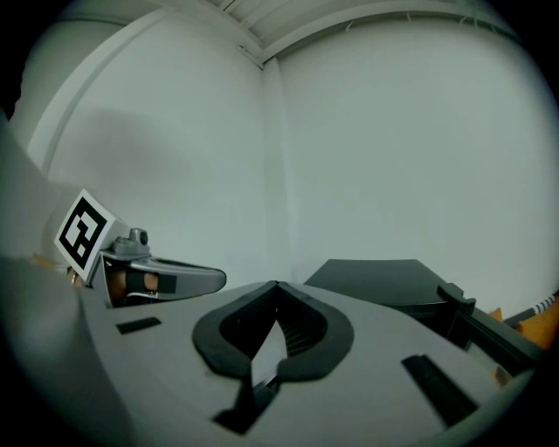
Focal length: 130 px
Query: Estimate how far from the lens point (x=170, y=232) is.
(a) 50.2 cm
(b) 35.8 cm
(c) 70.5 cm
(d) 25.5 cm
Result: (b)
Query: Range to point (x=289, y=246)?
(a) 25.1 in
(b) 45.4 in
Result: (a)
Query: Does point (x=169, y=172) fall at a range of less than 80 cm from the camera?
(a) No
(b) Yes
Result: (b)
